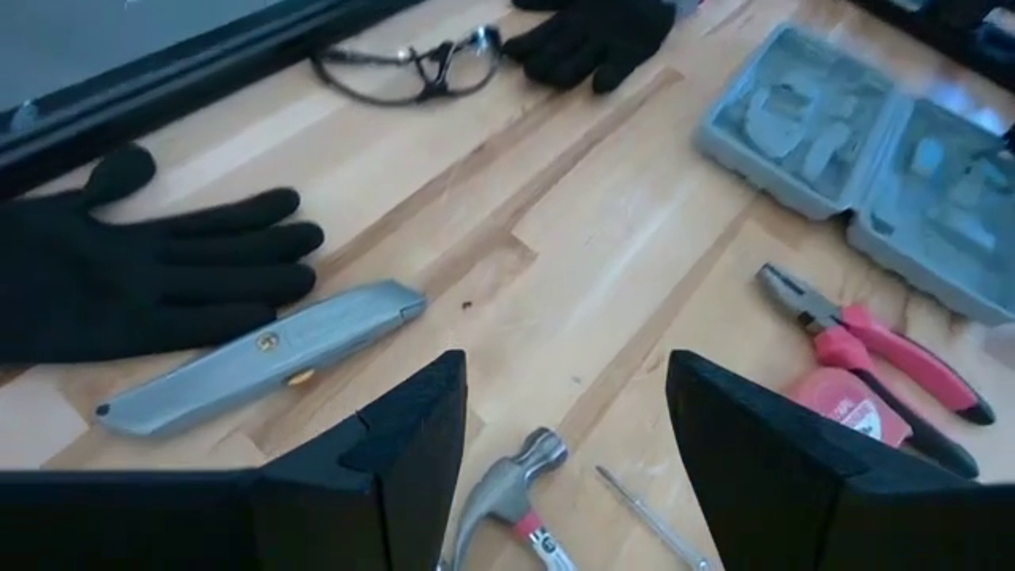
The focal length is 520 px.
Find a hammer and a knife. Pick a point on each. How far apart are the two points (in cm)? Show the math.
Hammer: at (498, 497), depth ~ 22.9 cm
Knife: at (273, 359), depth ~ 24.3 cm
Gap across the image ~ 12.3 cm
Depth gap = 24.3 - 22.9 = 1.4 cm
Total distance = sqrt(gap across the image**2 + depth gap**2) = sqrt(12.3**2 + 1.4**2) = 12.4 cm
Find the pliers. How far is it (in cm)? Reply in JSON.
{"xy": [847, 332], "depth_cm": 31.8}
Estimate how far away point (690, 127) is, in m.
0.41
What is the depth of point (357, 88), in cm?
36.3
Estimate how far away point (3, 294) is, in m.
0.23
